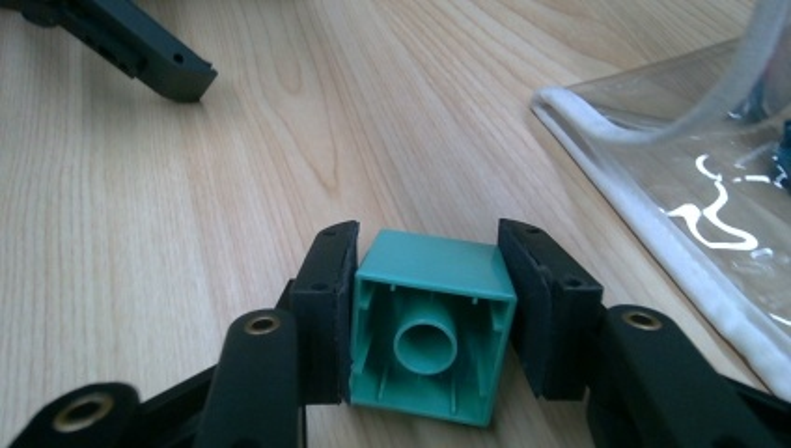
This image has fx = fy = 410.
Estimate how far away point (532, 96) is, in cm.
14.7
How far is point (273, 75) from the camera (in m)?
0.157
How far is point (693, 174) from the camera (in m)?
0.128
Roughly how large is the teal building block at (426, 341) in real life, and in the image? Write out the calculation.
Physical size ≈ 3.6 cm
Endpoints: (414, 412), (444, 239)
Apparent size = √((444 − 414)² + (412 − 239)²) = 176 px
